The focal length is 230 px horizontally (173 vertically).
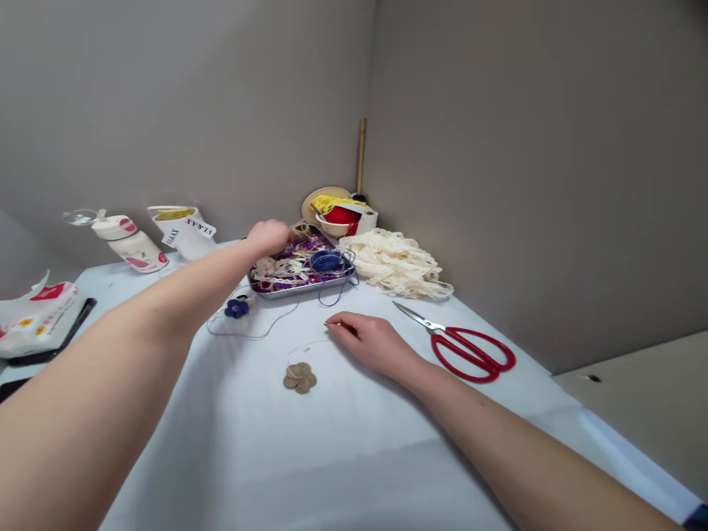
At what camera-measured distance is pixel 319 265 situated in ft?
1.452

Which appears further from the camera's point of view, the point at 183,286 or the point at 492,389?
the point at 492,389

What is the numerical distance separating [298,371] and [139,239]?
19.04 inches

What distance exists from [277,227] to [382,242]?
206 mm

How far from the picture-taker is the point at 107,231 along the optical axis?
340 mm

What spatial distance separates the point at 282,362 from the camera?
322 mm

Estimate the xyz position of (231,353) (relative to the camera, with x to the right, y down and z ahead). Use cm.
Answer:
(-18.6, 18.4, 31.9)

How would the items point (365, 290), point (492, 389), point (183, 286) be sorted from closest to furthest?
point (183, 286) < point (492, 389) < point (365, 290)

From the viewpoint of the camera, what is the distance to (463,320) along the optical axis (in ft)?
1.400

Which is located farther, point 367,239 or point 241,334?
point 367,239

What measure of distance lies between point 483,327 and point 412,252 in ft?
0.594

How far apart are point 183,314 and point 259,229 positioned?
0.852ft

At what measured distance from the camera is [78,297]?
0.324m

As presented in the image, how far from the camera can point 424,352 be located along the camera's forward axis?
1.225ft

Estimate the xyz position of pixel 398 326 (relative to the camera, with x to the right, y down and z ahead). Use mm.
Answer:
(67, 129, 408)

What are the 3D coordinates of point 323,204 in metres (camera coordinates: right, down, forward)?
(-0.074, -0.201, 0.570)

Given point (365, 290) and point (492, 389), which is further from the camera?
point (365, 290)

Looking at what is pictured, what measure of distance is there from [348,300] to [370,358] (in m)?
0.157

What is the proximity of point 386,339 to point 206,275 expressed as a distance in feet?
0.781

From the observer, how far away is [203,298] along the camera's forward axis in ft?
0.686

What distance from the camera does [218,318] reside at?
1.207 feet

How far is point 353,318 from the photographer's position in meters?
0.330

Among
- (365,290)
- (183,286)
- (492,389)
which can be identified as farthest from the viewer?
(365,290)
